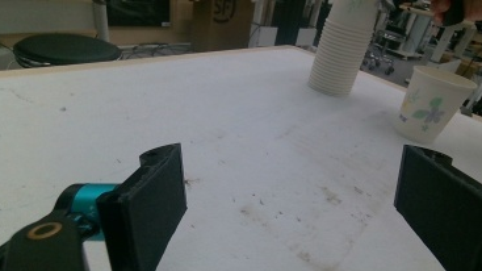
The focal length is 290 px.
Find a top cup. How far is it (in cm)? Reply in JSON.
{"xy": [352, 13], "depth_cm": 38.4}
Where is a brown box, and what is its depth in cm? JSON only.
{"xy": [221, 21], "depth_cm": 243.2}
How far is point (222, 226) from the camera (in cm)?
18.9
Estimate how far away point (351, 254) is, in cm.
19.0
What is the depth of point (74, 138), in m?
0.23
